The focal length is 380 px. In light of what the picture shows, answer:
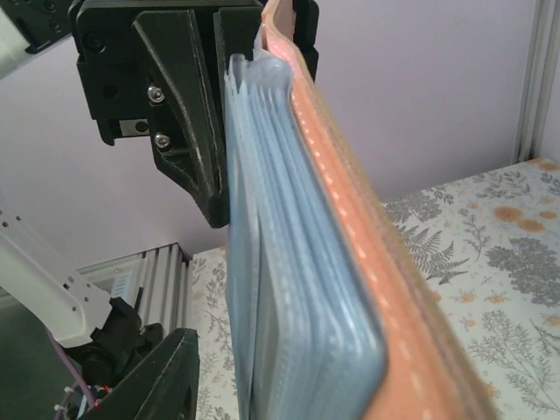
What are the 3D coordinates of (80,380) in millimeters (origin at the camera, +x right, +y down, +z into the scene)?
(-258, 219, 461)

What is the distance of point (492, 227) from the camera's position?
0.630m

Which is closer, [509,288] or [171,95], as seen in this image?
[171,95]

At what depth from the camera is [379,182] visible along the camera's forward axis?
0.768 m

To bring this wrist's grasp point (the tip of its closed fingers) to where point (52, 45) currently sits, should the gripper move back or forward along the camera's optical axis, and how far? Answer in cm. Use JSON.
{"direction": "forward", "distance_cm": 13.0}

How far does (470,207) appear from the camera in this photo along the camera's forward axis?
678 millimetres

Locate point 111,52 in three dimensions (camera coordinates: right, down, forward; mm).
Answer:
(-65, -61, 140)

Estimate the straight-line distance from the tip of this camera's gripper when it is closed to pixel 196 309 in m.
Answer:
0.565

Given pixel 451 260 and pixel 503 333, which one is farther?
pixel 451 260

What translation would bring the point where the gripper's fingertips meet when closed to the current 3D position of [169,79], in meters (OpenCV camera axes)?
(-0.031, -0.078, 0.026)

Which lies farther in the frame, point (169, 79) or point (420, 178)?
point (420, 178)

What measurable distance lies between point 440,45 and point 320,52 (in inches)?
7.97

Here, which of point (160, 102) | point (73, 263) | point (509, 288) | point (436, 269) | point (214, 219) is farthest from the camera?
point (73, 263)

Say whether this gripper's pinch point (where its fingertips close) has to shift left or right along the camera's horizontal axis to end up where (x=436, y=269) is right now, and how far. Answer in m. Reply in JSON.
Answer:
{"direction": "right", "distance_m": 0.241}

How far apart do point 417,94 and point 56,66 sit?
603 mm

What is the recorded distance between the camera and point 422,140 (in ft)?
2.404

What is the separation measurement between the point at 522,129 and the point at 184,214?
26.64 inches

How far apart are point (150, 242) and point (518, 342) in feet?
2.105

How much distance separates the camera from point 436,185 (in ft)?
2.453

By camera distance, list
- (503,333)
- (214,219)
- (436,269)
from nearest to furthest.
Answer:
1. (214,219)
2. (503,333)
3. (436,269)

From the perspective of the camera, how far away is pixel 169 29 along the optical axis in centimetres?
12.6

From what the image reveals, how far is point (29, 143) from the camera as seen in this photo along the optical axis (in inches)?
24.25

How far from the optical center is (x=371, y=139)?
714mm

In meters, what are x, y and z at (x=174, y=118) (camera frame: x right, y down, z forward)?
(-0.041, -0.035, 0.143)

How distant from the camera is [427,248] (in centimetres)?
62.3

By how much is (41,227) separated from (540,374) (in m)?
0.825

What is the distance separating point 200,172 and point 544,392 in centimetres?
48.6
